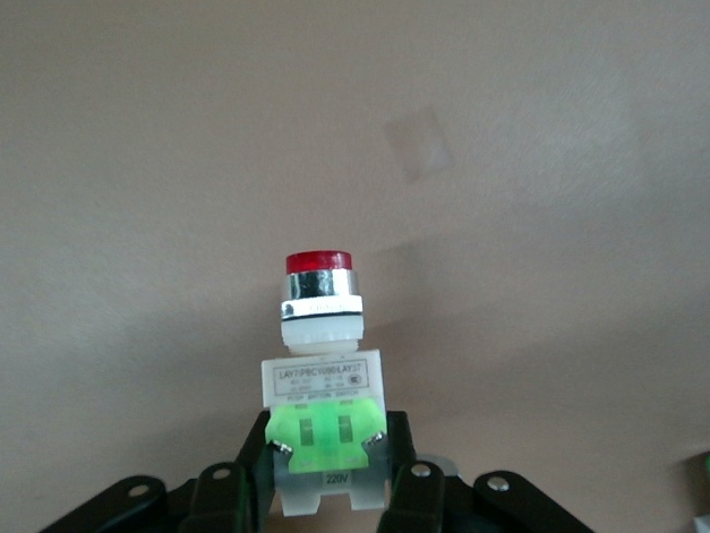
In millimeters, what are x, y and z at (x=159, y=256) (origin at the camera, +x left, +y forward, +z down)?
(92, 206, -5)

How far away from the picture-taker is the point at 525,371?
0.641 feet

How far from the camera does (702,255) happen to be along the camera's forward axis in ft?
0.616

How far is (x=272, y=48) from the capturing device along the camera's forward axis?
0.199 meters

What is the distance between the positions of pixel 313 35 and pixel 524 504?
0.641ft

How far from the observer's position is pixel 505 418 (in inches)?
7.75

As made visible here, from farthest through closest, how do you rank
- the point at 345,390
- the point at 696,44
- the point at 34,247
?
the point at 34,247 → the point at 696,44 → the point at 345,390

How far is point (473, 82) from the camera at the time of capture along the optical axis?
193mm

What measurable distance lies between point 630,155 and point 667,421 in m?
0.119

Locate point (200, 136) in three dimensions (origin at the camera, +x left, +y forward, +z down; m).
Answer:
(0.071, 0.203, -0.060)

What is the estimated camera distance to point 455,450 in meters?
0.199

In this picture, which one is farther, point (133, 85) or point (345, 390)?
point (133, 85)

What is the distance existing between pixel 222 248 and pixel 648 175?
0.632 feet

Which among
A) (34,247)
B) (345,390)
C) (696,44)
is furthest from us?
(34,247)

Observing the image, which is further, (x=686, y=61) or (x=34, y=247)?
(x=34, y=247)

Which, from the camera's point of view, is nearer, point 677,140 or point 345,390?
point 345,390

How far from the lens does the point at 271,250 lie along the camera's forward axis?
0.663 feet

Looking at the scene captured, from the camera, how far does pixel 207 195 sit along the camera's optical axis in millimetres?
204

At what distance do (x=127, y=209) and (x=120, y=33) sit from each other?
0.268 feet

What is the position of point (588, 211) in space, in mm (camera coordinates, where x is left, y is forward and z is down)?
(-103, 191, -24)

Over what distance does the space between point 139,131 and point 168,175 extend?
0.97 inches

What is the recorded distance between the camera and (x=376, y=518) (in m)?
0.203

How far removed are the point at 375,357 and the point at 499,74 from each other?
0.138 metres
